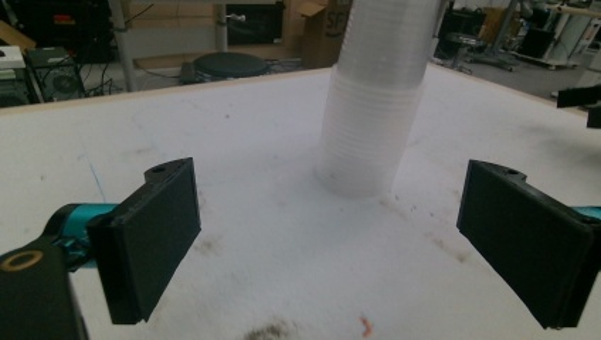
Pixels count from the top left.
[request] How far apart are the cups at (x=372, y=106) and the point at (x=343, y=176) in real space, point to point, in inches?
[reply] Estimated: 2.4 in.
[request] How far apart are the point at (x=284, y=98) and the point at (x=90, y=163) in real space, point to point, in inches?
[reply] Estimated: 9.7 in.
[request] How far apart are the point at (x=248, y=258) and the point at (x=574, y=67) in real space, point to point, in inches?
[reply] Estimated: 205.2 in.
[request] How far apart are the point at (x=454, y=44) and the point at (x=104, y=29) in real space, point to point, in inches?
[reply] Estimated: 111.8 in.
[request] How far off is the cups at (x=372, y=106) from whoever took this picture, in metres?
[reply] 0.216 m or so.
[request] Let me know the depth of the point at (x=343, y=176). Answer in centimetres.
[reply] Roughly 25.0 cm.
